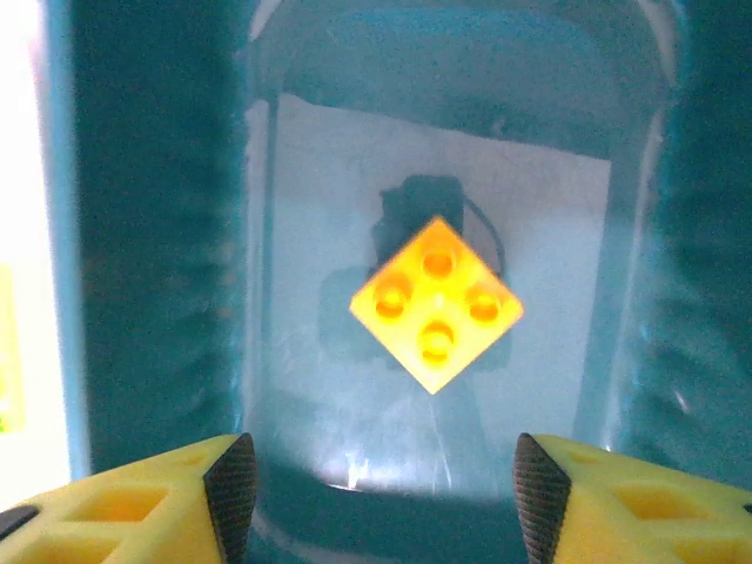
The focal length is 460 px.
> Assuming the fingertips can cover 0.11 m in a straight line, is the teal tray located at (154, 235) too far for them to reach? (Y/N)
N
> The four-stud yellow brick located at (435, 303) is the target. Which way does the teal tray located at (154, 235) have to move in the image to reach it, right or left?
Right
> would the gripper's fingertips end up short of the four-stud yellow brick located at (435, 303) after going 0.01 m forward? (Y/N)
Y
